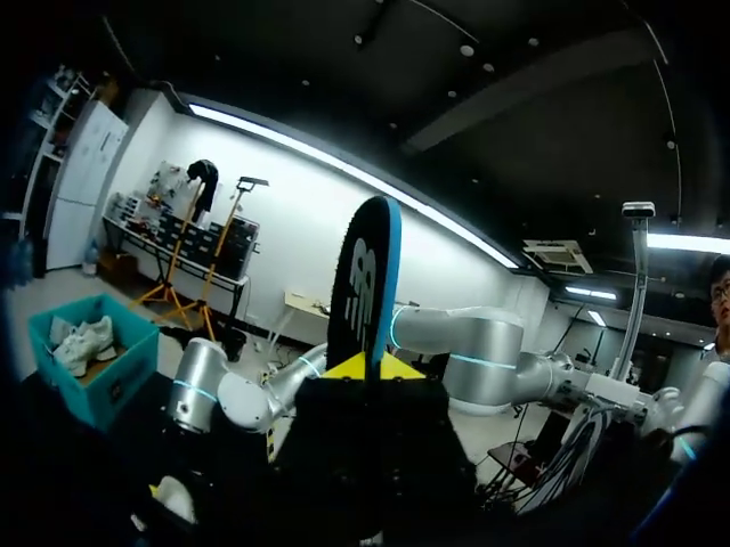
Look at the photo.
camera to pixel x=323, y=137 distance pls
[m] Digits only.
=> 2.69
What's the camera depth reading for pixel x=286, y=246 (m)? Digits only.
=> 2.98
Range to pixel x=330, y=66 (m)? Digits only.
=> 2.00
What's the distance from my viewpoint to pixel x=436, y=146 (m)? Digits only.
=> 2.88
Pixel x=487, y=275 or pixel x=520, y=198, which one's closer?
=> pixel x=520, y=198
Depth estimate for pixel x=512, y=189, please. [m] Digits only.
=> 2.99
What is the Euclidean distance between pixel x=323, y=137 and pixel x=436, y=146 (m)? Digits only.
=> 1.50
